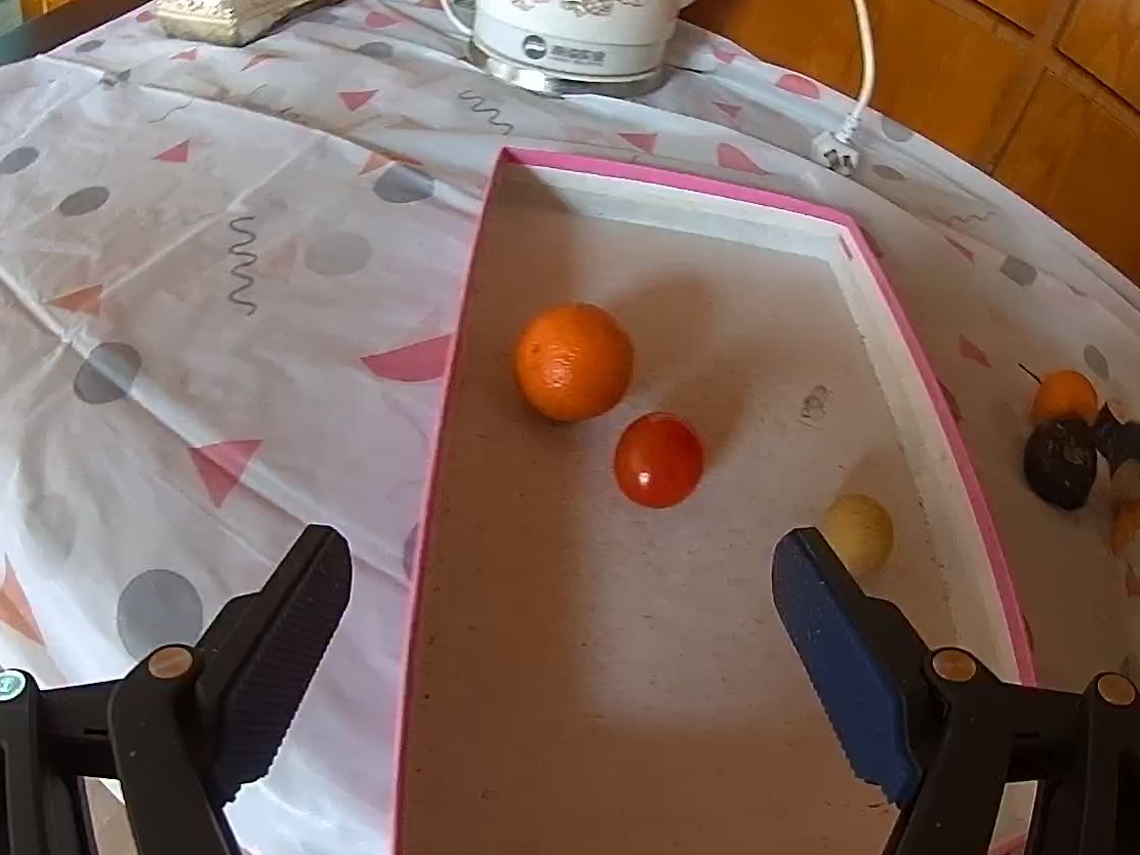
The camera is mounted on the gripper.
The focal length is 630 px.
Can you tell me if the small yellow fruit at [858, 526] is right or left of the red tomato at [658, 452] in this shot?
Right
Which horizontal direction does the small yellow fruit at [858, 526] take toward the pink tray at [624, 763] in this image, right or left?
Left
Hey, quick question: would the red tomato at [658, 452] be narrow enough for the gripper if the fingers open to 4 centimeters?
Yes
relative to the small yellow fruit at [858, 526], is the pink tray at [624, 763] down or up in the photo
Down
